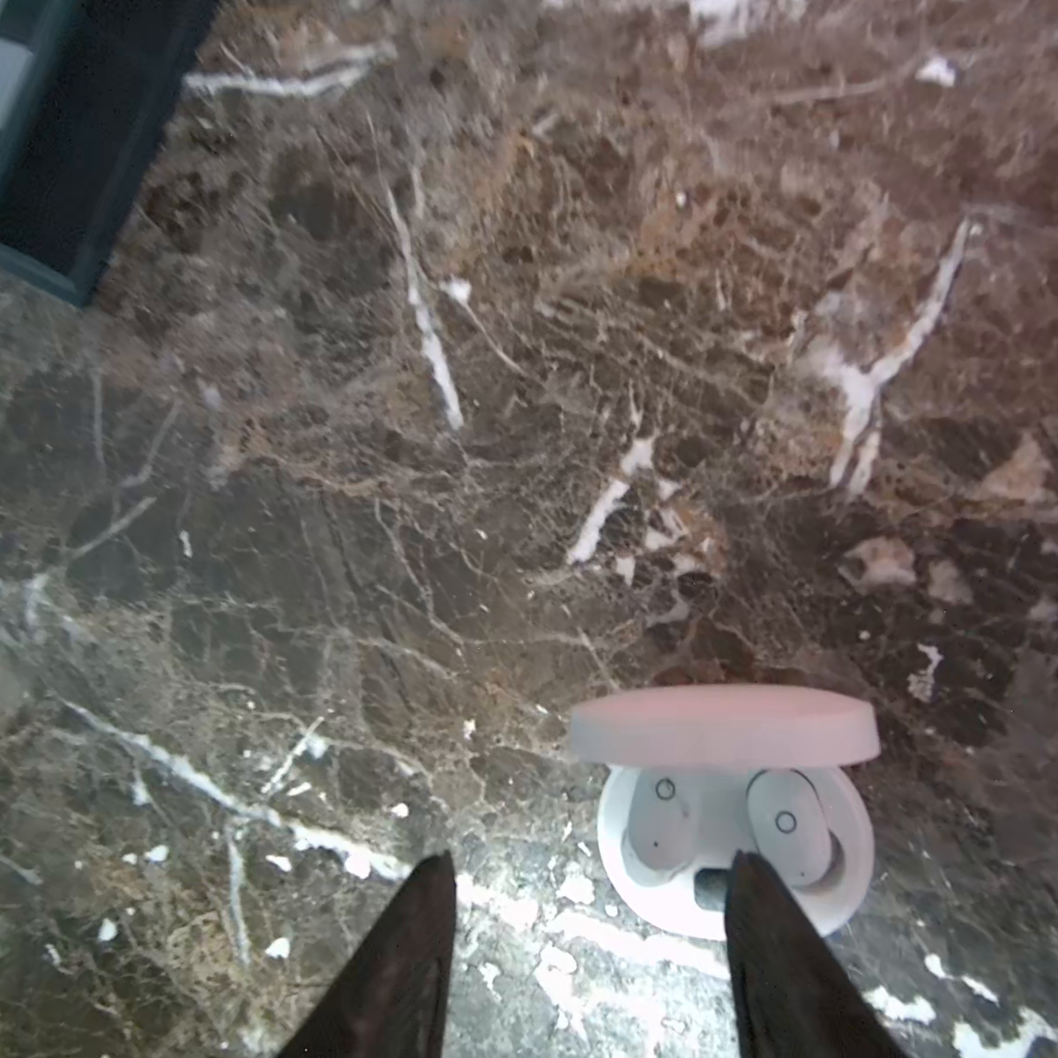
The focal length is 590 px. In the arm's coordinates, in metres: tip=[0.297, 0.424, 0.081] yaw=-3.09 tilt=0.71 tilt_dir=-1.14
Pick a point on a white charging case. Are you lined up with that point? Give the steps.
White charging case: at (648, 910)
Going straight down, the gripper lands at: (631, 826)
Gap right in the picture ≈ 0.002 m
Gap up in the picture ≈ -0.019 m
Picture right, in the arm's axes = (cos(yaw), sin(yaw)) = (cos(-3.09), sin(-3.09)) = (-0.999, -0.052)
Picture up, in the arm's axes = (-sin(yaw), cos(yaw)) = (0.052, -0.999)
Move = gap right * picture right + gap up * picture up = 0.002 * (-0.999, -0.052) + (-0.019) * (0.052, -0.999) = (-0.003, 0.019) m
Target = tip + move = (0.297, 0.424) + (-0.003, 0.019) = (0.294, 0.443) m
Distance to move = sqrt((-0.003)^2 + 0.019^2) = 0.019 m
Lined up (within 0.02 m)? 0.019 < 0.02, so yes
